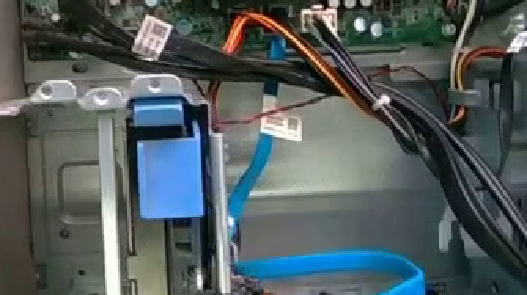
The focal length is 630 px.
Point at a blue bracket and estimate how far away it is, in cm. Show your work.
Position in the image: (172, 162)
Edge pixels: (164, 97), (173, 216)
Apparent size = sqrt((173 - 164)^2 + (216 - 97)^2) = 119 px
True size: about 4.0 cm
Depth = focal length * true size / apparent size = 630 * 4.0 / 119 = 21.2 cm
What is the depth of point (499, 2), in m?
0.36
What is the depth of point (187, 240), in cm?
21.6
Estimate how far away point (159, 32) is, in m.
0.27
